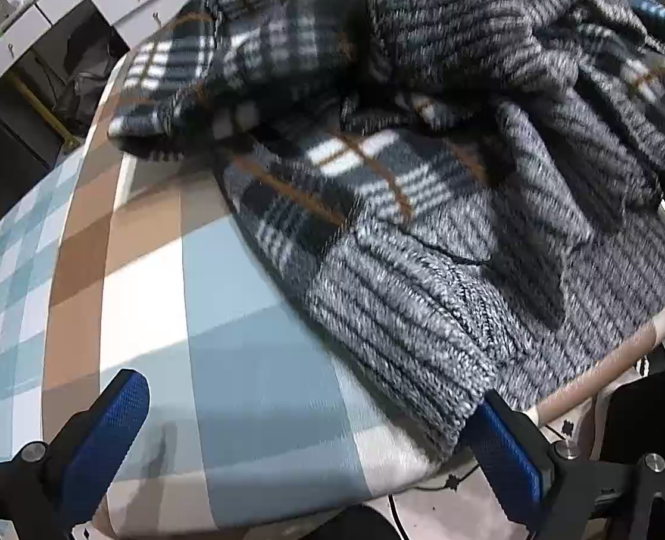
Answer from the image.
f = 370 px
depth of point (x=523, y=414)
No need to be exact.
approximately 0.08 m
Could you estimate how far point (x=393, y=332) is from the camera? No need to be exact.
approximately 0.11 m
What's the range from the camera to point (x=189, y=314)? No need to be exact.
approximately 0.16 m
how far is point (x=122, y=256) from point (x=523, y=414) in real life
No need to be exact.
approximately 0.21 m
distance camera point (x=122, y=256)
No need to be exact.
approximately 0.19 m
